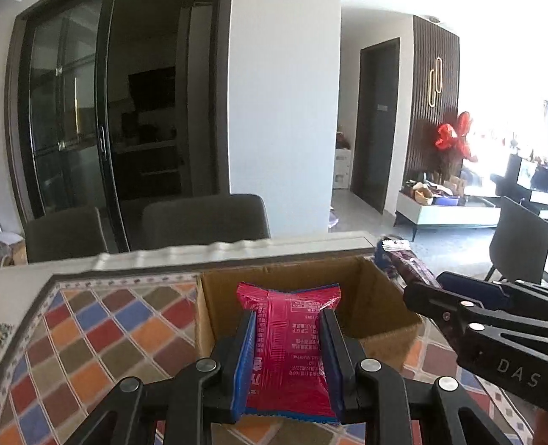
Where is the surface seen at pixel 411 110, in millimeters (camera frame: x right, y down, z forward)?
(1293, -1125, 2107)

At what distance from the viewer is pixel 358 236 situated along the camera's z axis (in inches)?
29.00

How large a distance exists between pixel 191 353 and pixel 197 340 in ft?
0.623

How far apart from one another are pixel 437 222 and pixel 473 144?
1006mm

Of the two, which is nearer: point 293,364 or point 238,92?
point 293,364

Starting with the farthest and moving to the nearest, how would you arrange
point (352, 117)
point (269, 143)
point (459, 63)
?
1. point (352, 117)
2. point (459, 63)
3. point (269, 143)

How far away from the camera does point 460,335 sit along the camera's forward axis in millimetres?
87

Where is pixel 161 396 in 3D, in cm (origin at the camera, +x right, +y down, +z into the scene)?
(-3.6, 5.2, 6.2)

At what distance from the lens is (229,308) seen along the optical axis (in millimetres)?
334

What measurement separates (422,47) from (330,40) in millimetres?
1493

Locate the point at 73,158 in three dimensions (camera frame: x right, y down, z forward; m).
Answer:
(-2.298, -0.803, 2.270)

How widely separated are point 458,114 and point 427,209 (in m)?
1.201

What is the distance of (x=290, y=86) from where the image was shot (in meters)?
1.237

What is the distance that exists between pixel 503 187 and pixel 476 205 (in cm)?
86.0

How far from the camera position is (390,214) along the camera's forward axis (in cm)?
266.4

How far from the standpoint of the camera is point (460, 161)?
86.02 inches

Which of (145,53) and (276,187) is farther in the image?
(145,53)

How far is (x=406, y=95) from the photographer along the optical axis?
2.139 m

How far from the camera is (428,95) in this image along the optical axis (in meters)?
2.000

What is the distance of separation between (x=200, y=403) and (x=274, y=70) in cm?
140.8

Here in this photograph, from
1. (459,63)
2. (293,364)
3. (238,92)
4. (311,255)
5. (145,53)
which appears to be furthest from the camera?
(145,53)

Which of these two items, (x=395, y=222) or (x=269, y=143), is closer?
(x=269, y=143)

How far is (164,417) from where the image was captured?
0.190ft
